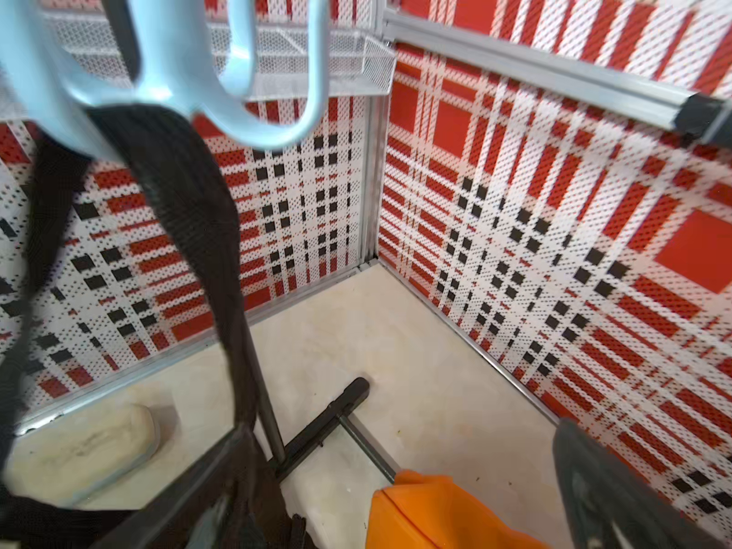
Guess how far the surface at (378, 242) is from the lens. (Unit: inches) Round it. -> I'd say 31 inches.
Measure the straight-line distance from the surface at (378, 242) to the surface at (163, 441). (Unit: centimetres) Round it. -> Looks like 54 centimetres.
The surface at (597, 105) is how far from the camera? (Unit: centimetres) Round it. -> Roughly 30 centimetres.
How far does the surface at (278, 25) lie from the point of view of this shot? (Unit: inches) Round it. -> The camera is 17 inches from the surface at (278, 25).
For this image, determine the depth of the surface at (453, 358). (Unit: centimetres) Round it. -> It's roughly 58 centimetres from the lens.
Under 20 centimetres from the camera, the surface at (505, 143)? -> no
